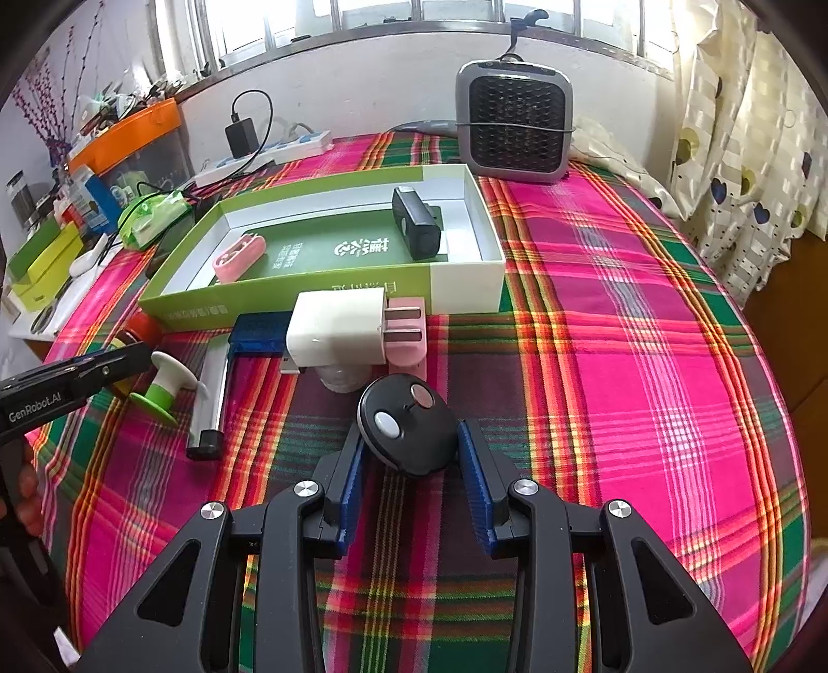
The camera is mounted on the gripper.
[request] To pick up the round black remote, how wide is it across?
[reply] 4.0 cm
